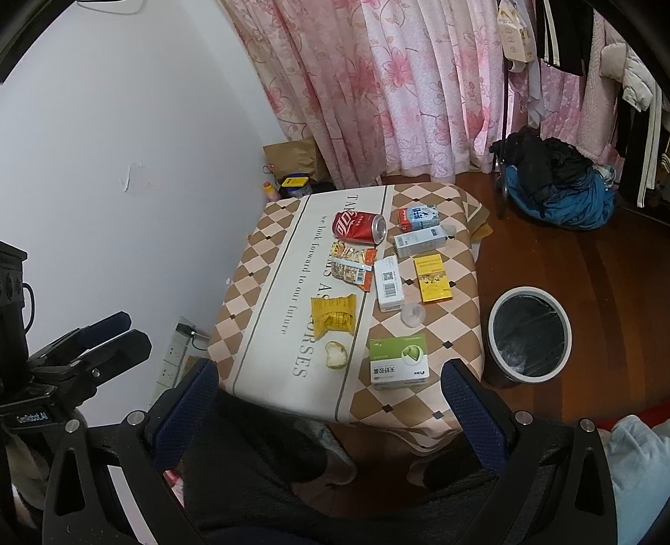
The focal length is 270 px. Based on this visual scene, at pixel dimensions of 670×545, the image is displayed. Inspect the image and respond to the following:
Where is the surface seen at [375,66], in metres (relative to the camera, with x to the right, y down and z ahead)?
(0.168, -0.846, 0.837)

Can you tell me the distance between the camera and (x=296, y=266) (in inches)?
23.84

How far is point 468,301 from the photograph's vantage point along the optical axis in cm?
43.1

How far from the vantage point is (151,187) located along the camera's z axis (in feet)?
2.359

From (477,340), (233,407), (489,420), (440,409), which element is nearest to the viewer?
(489,420)

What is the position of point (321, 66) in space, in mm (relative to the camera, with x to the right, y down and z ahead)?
(-45, -783, 780)

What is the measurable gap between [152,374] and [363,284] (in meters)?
0.777

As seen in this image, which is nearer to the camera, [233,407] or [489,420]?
[489,420]

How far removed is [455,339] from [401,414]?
0.499 feet

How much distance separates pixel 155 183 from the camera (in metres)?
0.732

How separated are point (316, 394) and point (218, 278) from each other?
80.3 centimetres

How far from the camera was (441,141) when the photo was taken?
102.5 centimetres

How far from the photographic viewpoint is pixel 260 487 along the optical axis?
303 millimetres

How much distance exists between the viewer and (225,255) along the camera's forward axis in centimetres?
109.5

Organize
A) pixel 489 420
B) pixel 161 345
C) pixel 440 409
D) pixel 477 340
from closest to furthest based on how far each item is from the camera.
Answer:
pixel 489 420 → pixel 440 409 → pixel 477 340 → pixel 161 345

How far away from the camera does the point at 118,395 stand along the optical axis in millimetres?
553

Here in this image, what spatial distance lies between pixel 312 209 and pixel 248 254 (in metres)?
0.212

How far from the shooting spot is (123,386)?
1.906ft

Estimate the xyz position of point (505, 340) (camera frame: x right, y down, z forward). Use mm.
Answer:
(526, 202, 677)

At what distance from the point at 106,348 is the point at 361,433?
804mm

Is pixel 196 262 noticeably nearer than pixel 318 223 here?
No

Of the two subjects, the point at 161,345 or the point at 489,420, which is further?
the point at 161,345

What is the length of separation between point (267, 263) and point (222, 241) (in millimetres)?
544
